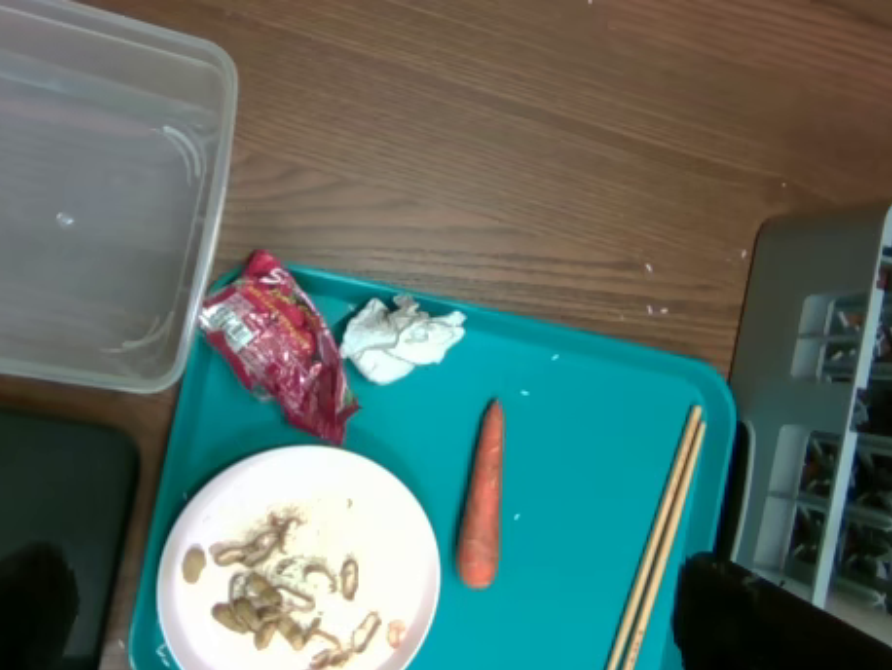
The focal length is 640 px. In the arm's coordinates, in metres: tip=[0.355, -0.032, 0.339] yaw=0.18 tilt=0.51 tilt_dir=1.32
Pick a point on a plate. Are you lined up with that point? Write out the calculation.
Plate: pixel (316, 483)
Where the gripper would land: (260, 403)
Gap right in the image ≈ 0.037 m
Gap up in the image ≈ -0.053 m
Image right, in the arm's axes = (cos(yaw), sin(yaw)) = (cos(0.18), sin(0.18)) = (0.984, 0.179)
Image up, in the arm's axes = (-sin(yaw), cos(yaw)) = (-0.179, 0.984)
Move = gap right × image right + gap up × image up = 0.037 × (0.984, 0.179) + (-0.053) × (-0.179, 0.984) = (0.046, -0.046) m
Goal = tip + move = (0.355, -0.032) + (0.046, -0.046) = (0.401, -0.078) m
Distance to move = √(0.046² + (-0.046)²) = 0.065 m
Lined up (within 0.02 m)? 0.065 ≥ 0.02, so no
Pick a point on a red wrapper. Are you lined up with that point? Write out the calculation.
Red wrapper: pixel (263, 328)
Where the gripper would land: (260, 403)
Gap right in the image ≈ 0.001 m
Gap up in the image ≈ 0.050 m
Image right, in the arm's axes = (cos(yaw), sin(yaw)) = (cos(0.18), sin(0.18)) = (0.984, 0.179)
Image up, in the arm's axes = (-sin(yaw), cos(yaw)) = (-0.179, 0.984)
Move = gap right × image right + gap up × image up = 0.001 × (0.984, 0.179) + 0.050 × (-0.179, 0.984) = (-0.008, 0.049) m
Goal = tip + move = (0.355, -0.032) + (-0.008, 0.049) = (0.347, 0.017) m
Distance to move = √((-0.008)² + 0.049²) = 0.050 m
Lined up (within 0.02 m)? 0.050 ≥ 0.02, so no
